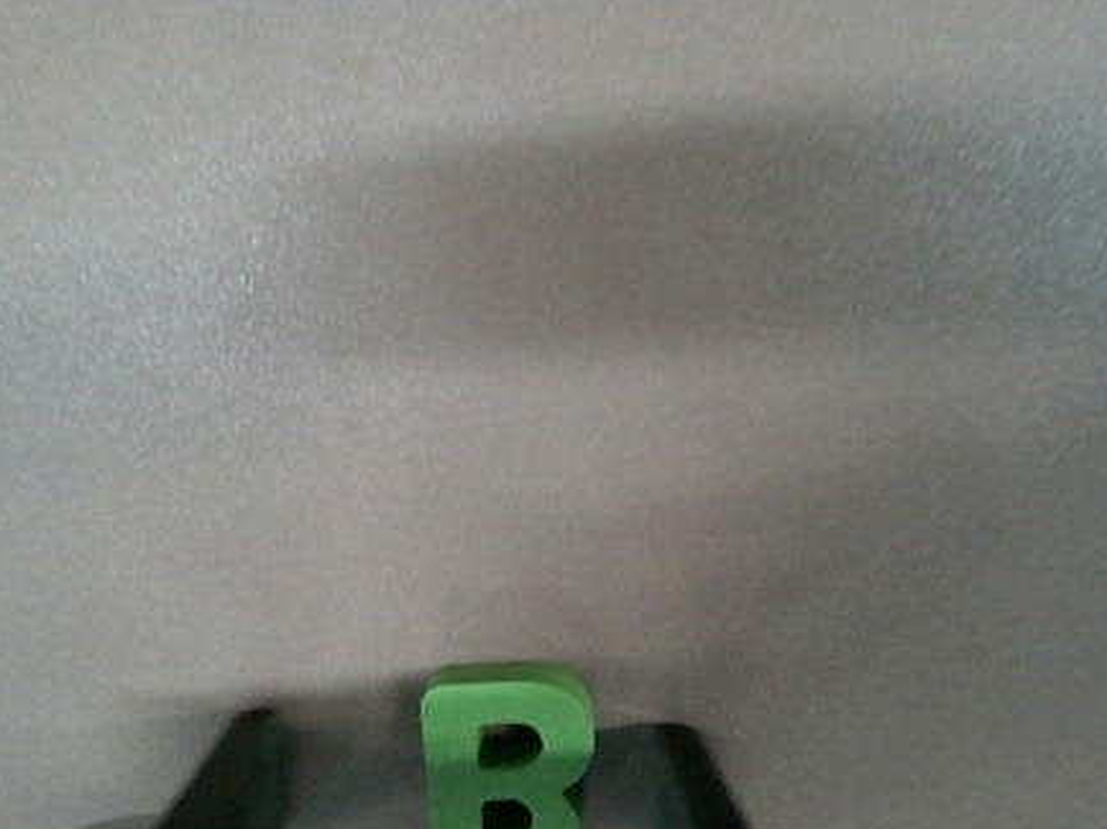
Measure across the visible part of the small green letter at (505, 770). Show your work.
True span ≈ 2.3 cm
Opposite edges: (428, 770), (586, 770)
Apparent span = 586 - 428 = 158 px
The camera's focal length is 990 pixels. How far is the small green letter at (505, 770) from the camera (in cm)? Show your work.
Distance from the camera = focal length · true span / apparent span = 990 · 2.3 / 158 = 14.4 cm
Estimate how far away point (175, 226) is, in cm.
14.0
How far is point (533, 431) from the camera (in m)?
0.14
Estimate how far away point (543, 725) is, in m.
0.14
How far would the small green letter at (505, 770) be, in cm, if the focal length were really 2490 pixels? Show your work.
Distance from the camera = focal length · true span / apparent span = 2490 · 2.3 / 158 = 36.2 cm
